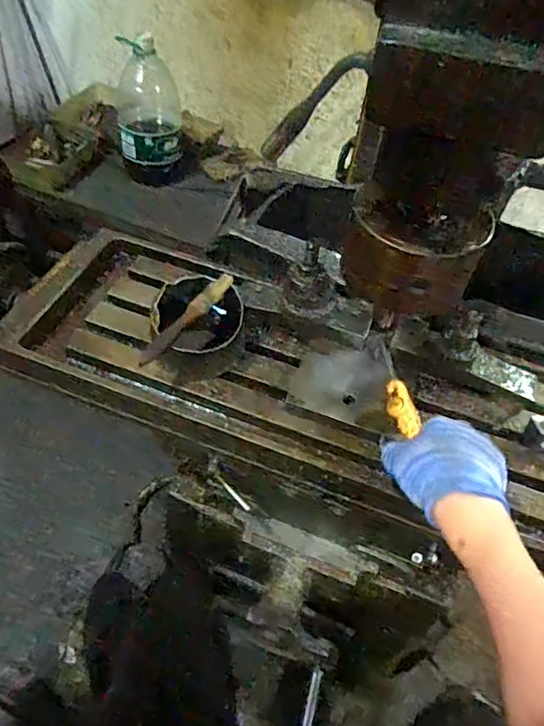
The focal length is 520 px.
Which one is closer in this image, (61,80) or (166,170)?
(166,170)

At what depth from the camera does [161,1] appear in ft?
5.25

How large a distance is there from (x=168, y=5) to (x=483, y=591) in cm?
182.9

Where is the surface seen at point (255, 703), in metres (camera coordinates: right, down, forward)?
(-0.022, 0.445, 0.677)

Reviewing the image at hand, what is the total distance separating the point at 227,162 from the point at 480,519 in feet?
4.61

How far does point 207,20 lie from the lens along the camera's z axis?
157.6 cm

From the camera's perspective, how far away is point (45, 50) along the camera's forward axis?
185.0cm

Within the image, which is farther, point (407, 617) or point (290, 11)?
point (290, 11)

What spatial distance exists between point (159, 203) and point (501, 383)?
1253 mm

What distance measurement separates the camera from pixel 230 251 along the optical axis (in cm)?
73.3

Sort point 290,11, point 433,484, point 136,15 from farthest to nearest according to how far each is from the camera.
point 136,15 > point 290,11 > point 433,484

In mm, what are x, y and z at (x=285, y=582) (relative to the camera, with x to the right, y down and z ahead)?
(17, 269, 638)

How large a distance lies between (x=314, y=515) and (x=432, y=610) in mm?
197

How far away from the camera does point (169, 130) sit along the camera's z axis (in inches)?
59.80

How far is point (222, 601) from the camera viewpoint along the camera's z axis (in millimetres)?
726

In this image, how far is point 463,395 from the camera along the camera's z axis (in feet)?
1.96

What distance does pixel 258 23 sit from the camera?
1509mm

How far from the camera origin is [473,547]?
0.39m

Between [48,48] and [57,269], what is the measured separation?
160.8 centimetres

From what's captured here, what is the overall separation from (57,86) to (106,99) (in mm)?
363

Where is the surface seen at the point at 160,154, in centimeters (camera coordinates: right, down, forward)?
(-31.9, -59.5, 148.2)

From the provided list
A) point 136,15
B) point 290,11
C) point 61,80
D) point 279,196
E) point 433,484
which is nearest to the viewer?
point 433,484

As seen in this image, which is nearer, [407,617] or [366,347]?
[366,347]
